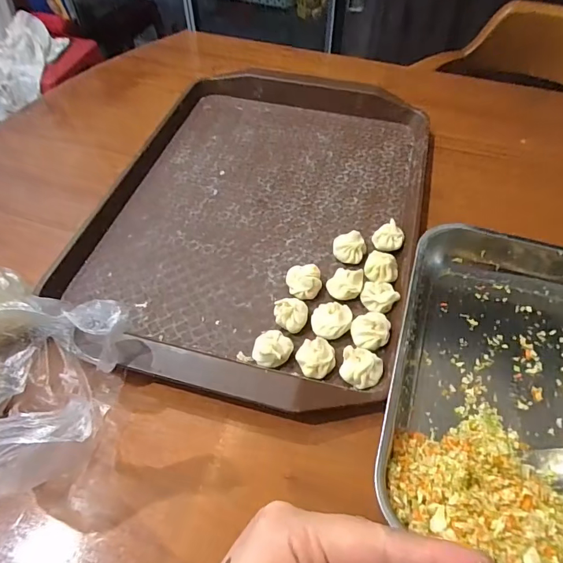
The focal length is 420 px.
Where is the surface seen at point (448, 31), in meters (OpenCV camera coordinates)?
(0.468, -0.702, 1.174)

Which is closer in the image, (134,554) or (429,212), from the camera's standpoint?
(134,554)

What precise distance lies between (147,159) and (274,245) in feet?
0.661

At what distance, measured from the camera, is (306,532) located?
0.580 feet

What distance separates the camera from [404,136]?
1.652 ft

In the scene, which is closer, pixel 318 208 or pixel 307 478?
pixel 307 478

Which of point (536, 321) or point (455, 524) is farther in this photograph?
point (536, 321)

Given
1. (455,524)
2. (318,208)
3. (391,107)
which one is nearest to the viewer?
(455,524)

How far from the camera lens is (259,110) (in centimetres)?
53.6

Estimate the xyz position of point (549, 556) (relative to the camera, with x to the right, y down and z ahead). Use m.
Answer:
(0.147, 0.151, 0.229)

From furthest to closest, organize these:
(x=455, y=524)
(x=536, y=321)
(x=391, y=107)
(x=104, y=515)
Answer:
(x=391, y=107), (x=536, y=321), (x=104, y=515), (x=455, y=524)

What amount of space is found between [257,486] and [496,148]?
458 millimetres

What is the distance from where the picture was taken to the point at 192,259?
38.9 cm

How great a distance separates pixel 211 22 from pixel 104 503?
54.77 inches

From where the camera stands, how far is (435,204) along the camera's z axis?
43.9 centimetres

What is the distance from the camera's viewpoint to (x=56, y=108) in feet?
1.837

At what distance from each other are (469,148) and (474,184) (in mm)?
61

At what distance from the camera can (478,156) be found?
49.0cm

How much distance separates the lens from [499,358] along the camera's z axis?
1.088 ft

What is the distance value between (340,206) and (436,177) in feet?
0.404

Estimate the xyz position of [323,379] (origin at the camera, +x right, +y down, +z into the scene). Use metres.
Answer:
(0.031, 0.073, 0.311)

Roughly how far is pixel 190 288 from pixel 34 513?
191mm

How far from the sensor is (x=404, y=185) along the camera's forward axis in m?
0.449
